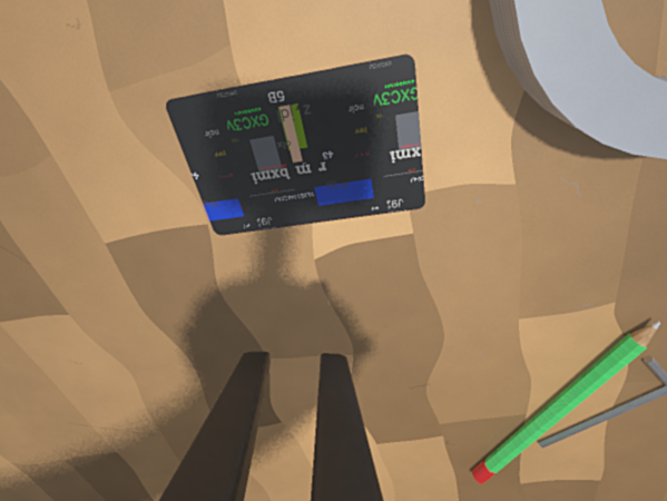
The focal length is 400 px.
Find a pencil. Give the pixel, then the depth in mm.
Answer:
[567,401], 190 mm

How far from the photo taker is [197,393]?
21.9 cm

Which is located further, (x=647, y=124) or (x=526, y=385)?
(x=526, y=385)

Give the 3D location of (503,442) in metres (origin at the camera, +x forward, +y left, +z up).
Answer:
(0.221, -0.097, -0.109)

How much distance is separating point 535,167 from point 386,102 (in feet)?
0.191

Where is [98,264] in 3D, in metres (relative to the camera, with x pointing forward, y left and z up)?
(0.178, 0.104, -0.006)

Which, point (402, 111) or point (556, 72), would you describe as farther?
point (402, 111)

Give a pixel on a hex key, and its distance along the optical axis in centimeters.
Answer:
(620, 408), 19.6 centimeters

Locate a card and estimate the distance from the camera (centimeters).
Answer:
[305,146], 14.3 centimeters

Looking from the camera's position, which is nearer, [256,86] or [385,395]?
[256,86]

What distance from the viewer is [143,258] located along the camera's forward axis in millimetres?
175

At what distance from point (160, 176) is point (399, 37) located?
9.9 centimetres

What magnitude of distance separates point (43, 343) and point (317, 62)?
197 millimetres

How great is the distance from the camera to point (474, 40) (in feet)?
0.401

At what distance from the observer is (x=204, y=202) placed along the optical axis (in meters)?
0.157

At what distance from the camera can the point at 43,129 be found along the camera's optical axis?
148mm

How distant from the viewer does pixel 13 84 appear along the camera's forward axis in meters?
0.141

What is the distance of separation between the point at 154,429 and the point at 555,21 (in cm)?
27.1

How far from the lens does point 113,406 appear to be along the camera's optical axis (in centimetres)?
23.1

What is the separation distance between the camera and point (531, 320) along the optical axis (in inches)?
6.91
